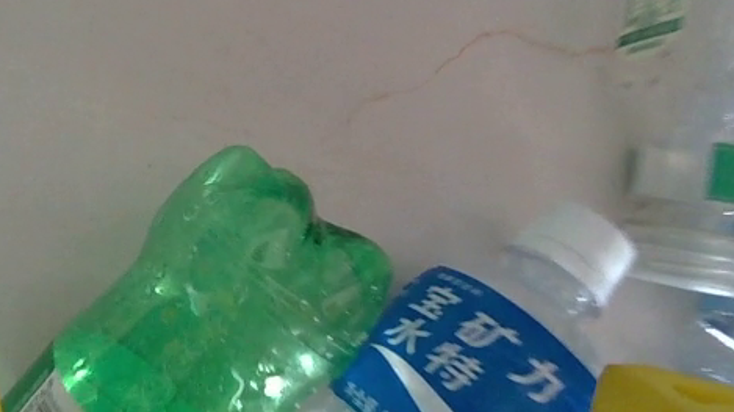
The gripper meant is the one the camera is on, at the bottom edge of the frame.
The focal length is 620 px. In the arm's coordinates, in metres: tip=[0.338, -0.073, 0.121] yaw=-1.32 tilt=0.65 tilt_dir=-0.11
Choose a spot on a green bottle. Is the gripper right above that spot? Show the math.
Green bottle: pixel (191, 376)
Where the gripper would land: (243, 358)
Offset right in the picture ≈ -0.011 m
Offset up in the picture ≈ -0.003 m
Picture right, in the arm's axes = (cos(yaw), sin(yaw)) = (cos(-1.32), sin(-1.32)) = (0.248, -0.969)
Picture up, in the arm's axes = (-sin(yaw), cos(yaw)) = (0.969, 0.248)
Move = offset right × picture right + offset up × picture up = -0.011 × (0.248, -0.969) + (-0.003) × (0.969, 0.248) = (-0.006, 0.010) m
Goal = tip + move = (0.338, -0.073) + (-0.006, 0.010) = (0.332, -0.063) m
Length of the move = √((-0.006)² + 0.010²) = 0.012 m
Lined up (within 0.02 m)? 0.012 < 0.02, so yes
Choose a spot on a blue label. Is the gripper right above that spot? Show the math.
Blue label: pixel (471, 383)
Where the gripper would land: (243, 358)
Offset right in the picture ≈ 0.055 m
Offset up in the picture ≈ -0.008 m
Picture right, in the arm's axes = (cos(yaw), sin(yaw)) = (cos(-1.32), sin(-1.32)) = (0.248, -0.969)
Picture up, in the arm's axes = (-sin(yaw), cos(yaw)) = (0.969, 0.248)
Move = offset right × picture right + offset up × picture up = 0.055 × (0.248, -0.969) + (-0.008) × (0.969, 0.248) = (0.006, -0.055) m
Goal = tip + move = (0.338, -0.073) + (0.006, -0.055) = (0.344, -0.128) m
Length of the move = √(0.006² + (-0.055)²) = 0.055 m
Lined up (within 0.02 m)? 0.055 ≥ 0.02, so no
